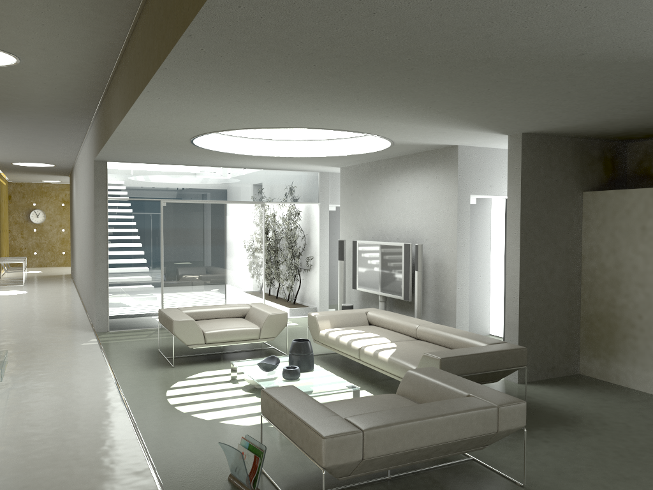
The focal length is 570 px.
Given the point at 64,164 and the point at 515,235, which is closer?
the point at 515,235

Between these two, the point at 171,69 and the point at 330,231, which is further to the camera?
the point at 330,231

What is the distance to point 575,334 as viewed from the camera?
256 inches

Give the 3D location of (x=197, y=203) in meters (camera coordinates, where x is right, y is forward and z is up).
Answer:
(-2.17, 9.52, 0.69)

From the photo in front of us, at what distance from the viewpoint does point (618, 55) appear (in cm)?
327

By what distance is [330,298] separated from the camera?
1094cm

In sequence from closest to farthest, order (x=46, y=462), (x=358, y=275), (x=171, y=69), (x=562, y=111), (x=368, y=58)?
(x=368, y=58)
(x=171, y=69)
(x=46, y=462)
(x=562, y=111)
(x=358, y=275)

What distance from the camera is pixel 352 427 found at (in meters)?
3.18

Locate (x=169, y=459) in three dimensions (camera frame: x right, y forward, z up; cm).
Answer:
(-114, 412, -156)

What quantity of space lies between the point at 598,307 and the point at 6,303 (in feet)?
37.8

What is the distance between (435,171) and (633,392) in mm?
3397

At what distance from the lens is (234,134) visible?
25.6 feet

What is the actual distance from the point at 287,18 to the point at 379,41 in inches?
22.5

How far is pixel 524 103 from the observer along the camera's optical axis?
4.59 metres

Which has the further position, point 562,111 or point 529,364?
point 529,364

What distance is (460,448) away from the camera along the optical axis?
3594 millimetres

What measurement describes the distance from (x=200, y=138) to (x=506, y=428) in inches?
203

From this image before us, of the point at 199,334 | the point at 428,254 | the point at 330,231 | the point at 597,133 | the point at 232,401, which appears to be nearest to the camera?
the point at 232,401

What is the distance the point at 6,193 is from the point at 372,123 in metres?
19.2

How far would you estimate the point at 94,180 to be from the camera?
8836 millimetres

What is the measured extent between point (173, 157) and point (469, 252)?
4.50m

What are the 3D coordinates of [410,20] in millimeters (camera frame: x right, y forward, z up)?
(408, 2734, 1084)

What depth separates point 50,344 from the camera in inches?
317
